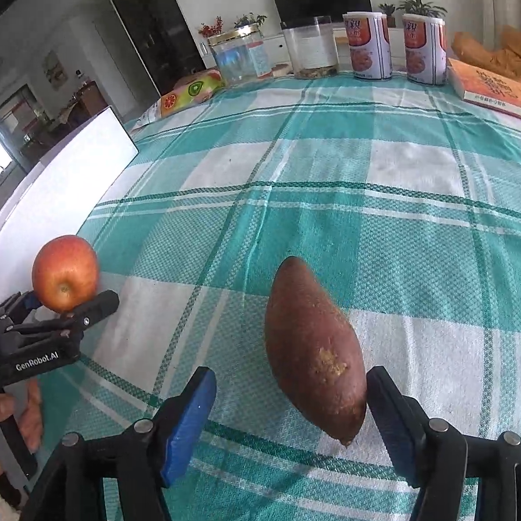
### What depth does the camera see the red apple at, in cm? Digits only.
15.7

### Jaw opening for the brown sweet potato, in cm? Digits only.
3.5

